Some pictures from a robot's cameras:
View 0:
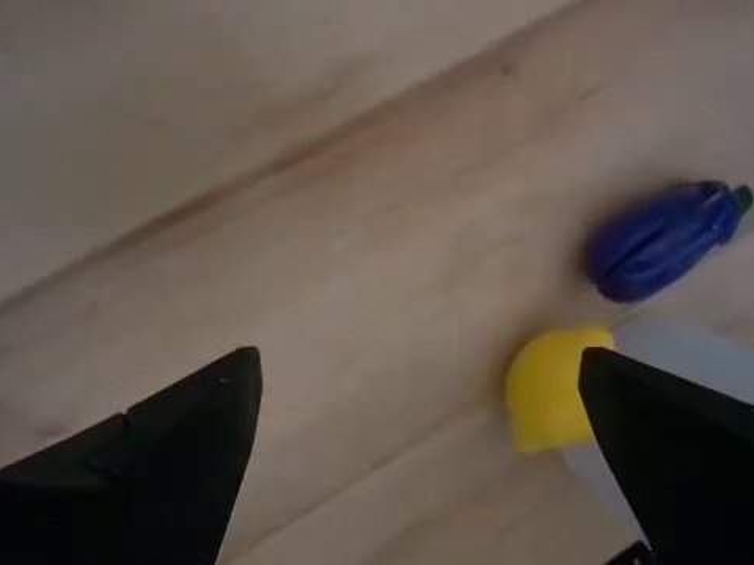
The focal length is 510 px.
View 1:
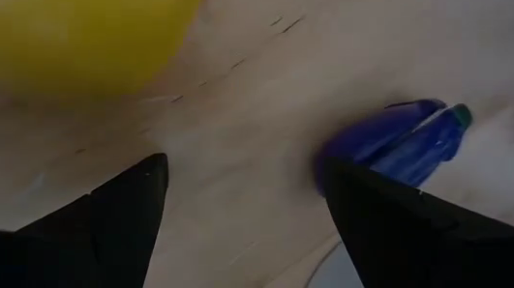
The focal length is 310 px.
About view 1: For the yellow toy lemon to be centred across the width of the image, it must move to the right.
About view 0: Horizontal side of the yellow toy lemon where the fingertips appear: left
